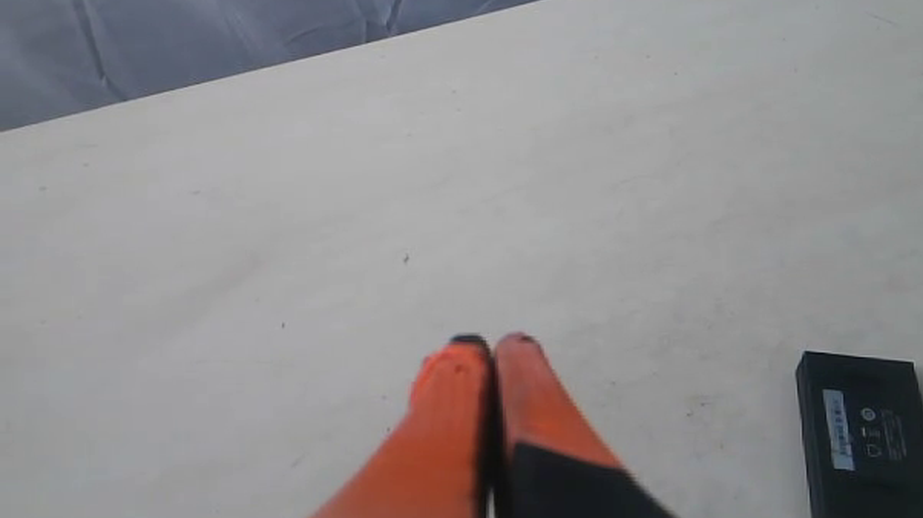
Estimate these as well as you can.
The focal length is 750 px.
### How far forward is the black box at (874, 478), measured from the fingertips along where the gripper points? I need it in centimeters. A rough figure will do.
18 centimeters or so.

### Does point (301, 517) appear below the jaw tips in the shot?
Yes.

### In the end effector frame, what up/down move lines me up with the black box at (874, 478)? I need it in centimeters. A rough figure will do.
18 centimeters down relative to the gripper axis.

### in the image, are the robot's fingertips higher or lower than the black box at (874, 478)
The robot's fingertips are higher in the image.

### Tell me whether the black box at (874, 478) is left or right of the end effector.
right

